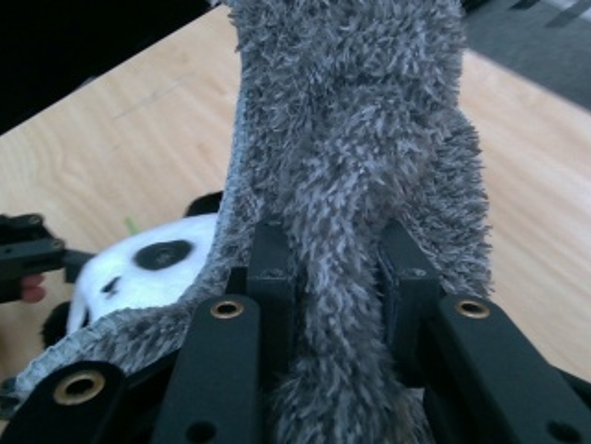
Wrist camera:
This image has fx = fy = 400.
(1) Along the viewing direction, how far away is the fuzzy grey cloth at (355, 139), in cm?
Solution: 9.5 centimetres.
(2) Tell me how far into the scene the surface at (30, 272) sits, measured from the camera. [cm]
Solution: 22.8 centimetres.
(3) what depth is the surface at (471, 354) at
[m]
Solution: 0.061 metres.
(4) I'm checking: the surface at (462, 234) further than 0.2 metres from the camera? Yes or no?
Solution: No.
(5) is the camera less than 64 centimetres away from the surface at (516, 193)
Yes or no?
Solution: Yes.
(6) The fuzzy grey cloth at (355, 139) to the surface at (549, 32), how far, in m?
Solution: 1.538 metres.
